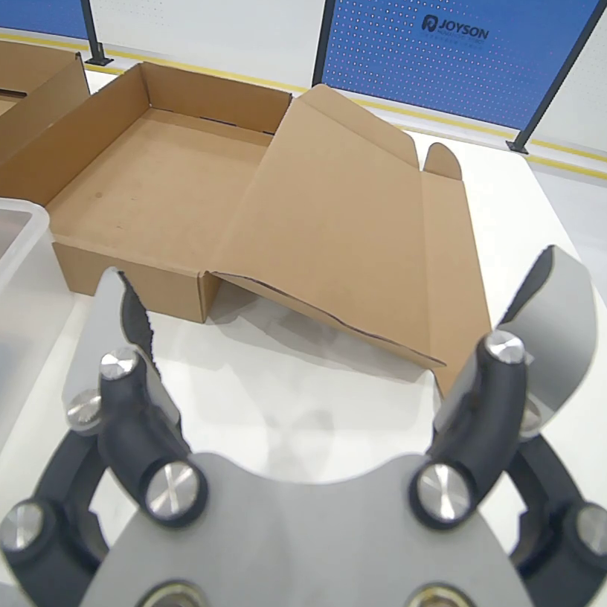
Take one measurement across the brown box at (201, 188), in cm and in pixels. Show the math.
True size: about 48.5 cm
Endpoints: (24, 140), (478, 264)
Size in the image = sqrt((478 - 24)^2 + (264 - 140)^2) = 471 px
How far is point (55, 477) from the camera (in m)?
0.068
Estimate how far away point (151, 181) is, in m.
0.408
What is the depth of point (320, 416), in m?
0.269
